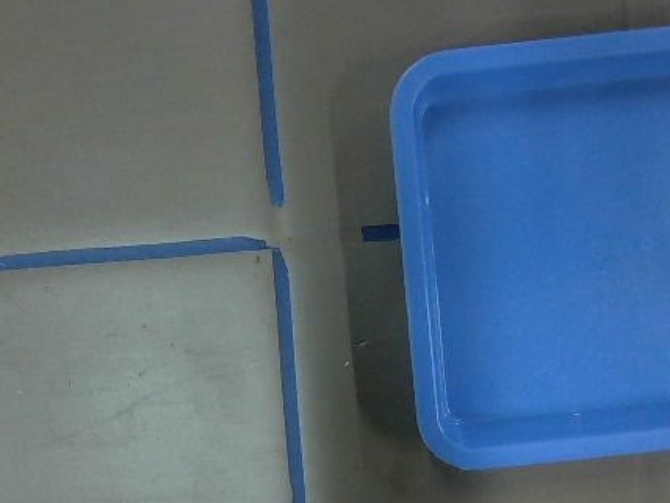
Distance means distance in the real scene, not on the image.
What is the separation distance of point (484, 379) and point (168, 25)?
0.321m

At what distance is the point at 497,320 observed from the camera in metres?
0.503

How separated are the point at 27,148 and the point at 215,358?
0.625 ft

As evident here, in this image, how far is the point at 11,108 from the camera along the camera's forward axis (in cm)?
48.4

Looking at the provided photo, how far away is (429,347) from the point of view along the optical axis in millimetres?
470

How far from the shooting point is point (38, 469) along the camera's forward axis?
1.623 feet

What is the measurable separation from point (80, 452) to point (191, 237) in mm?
172

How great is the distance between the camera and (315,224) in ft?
1.629

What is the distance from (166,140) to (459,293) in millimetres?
224

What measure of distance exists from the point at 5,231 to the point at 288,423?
236 mm

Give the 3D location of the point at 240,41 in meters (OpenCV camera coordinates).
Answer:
(-0.063, -0.139, 0.489)

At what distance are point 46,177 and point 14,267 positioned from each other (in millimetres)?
65

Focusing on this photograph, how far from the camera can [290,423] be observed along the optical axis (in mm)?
502

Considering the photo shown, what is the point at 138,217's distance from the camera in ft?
1.612

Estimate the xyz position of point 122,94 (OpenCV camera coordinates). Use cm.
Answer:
(-14.2, -10.5, 48.7)

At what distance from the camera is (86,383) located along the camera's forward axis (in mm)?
494

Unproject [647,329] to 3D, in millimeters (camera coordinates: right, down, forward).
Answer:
(214, 54, 507)

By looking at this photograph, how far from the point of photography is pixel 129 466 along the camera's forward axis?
49.8 cm
